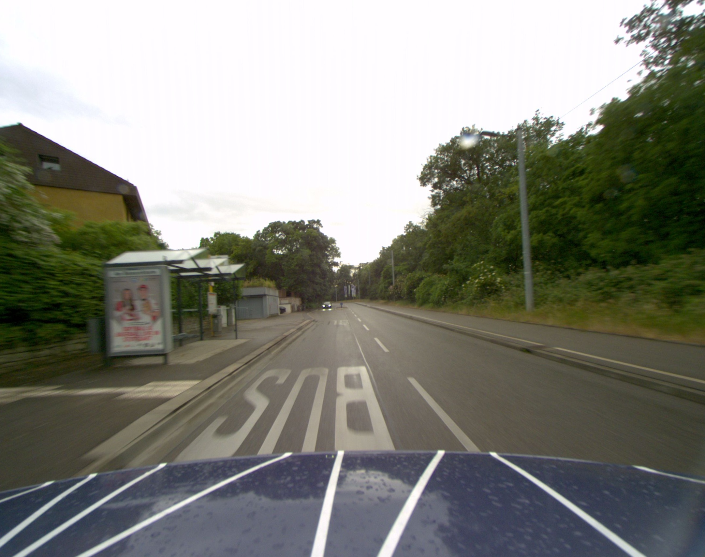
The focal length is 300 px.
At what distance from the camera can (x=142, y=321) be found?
6483mm

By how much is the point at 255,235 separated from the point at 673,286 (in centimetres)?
5703

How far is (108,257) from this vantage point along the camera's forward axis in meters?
10.0

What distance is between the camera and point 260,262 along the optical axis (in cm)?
5932

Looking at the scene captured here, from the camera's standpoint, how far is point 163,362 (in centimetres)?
740

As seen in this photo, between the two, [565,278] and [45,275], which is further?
[565,278]

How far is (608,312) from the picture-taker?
10029 mm

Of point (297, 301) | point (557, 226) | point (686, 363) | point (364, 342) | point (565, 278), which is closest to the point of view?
point (686, 363)

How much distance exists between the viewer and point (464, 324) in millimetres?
14571

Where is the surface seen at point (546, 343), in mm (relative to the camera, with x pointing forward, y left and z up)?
(8822, -5685, -1916)

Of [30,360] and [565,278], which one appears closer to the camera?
[30,360]

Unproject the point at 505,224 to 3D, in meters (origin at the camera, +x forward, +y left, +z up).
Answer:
(21.66, -10.66, 3.74)

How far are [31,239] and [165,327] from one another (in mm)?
4199

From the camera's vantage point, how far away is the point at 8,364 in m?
6.08

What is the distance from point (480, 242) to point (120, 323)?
24.2 metres

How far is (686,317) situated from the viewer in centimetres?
831

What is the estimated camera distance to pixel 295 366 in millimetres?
7391

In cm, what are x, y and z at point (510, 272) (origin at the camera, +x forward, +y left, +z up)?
(2189, -1130, 38)

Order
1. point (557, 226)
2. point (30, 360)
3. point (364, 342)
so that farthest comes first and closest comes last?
1. point (557, 226)
2. point (364, 342)
3. point (30, 360)

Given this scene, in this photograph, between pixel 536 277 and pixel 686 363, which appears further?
pixel 536 277

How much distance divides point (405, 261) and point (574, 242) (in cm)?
4153

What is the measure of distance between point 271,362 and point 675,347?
9.75 meters

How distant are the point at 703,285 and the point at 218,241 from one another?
66.8m
